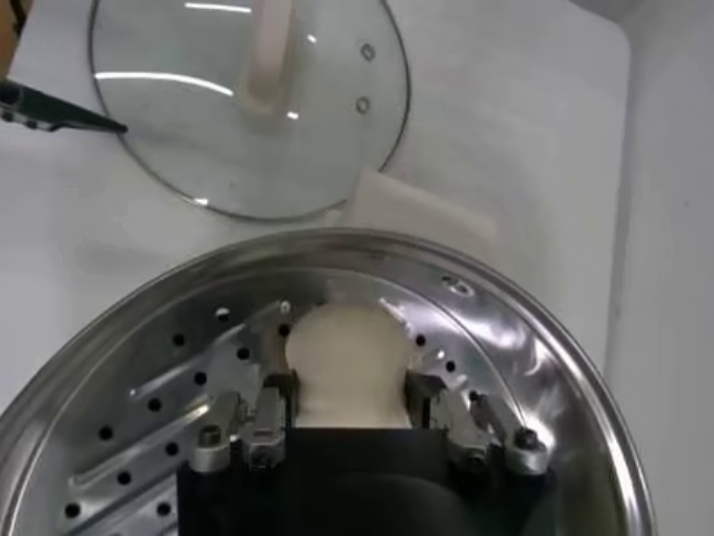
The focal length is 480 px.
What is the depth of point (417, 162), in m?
0.453
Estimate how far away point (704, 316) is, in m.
0.421
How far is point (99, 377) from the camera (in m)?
0.206
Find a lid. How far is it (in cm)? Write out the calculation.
Pixel: (254, 89)
Edges: (105, 109), (407, 109)
Size in pixels = 407 - 105 = 302 px
Actual size: about 26.1 cm
Distance = focal length * actual size / size in pixels = 480 * 26.1 / 302 = 41.5 cm
